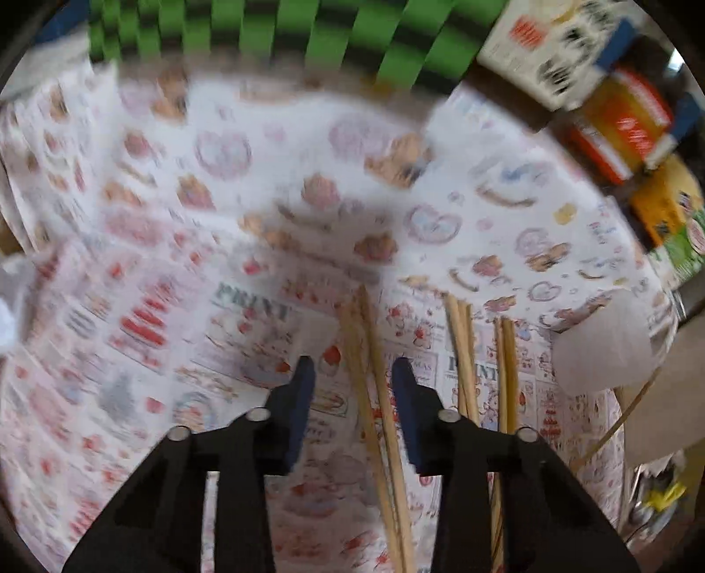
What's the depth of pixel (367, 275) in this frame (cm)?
22.0 cm
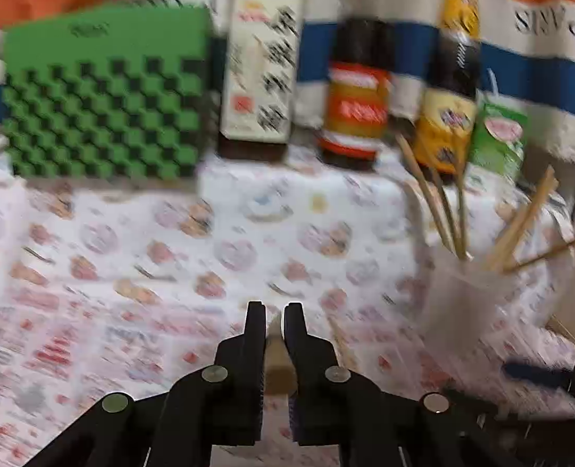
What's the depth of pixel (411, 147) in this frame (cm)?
33.8 cm
